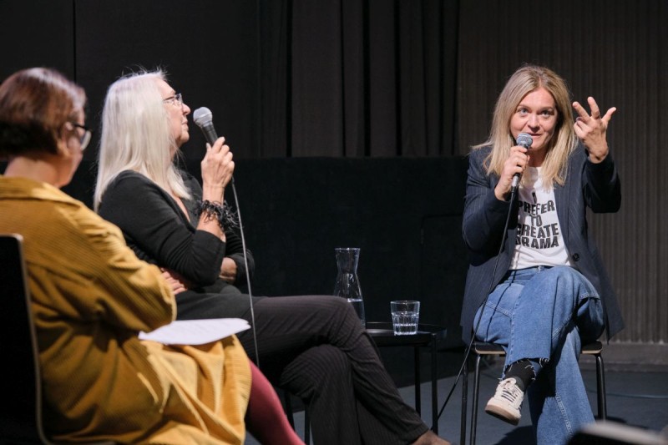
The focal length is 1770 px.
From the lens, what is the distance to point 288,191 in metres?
7.99

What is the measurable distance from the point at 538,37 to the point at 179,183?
201 inches

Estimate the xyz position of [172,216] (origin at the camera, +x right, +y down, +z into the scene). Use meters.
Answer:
(-0.43, -0.02, 4.70)

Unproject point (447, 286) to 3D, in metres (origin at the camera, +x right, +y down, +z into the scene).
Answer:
(0.59, 0.33, 9.20)

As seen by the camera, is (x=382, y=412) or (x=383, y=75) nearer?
(x=382, y=412)

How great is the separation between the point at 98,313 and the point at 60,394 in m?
0.16

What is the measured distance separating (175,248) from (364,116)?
4.68m

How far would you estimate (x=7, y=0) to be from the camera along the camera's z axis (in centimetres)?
679

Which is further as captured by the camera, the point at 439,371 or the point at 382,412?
the point at 439,371

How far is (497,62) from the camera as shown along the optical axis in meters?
10.0

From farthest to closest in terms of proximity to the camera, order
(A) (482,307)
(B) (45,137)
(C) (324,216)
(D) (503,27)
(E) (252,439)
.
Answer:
(D) (503,27) > (C) (324,216) > (E) (252,439) > (A) (482,307) > (B) (45,137)

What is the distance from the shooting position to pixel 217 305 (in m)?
4.73

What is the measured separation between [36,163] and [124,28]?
4426mm

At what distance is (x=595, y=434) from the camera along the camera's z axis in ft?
6.41

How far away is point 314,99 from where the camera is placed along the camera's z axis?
889 centimetres

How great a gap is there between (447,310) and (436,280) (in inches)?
7.7

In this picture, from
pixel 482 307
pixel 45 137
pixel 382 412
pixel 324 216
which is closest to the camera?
pixel 45 137

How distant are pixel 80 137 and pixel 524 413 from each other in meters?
4.71

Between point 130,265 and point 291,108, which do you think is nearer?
point 130,265

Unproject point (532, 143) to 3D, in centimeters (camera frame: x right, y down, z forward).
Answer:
(66, -26, 588)

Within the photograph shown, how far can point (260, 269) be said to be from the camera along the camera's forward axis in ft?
25.7

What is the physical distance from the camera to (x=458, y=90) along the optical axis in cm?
1011

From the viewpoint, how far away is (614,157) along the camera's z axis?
9742mm
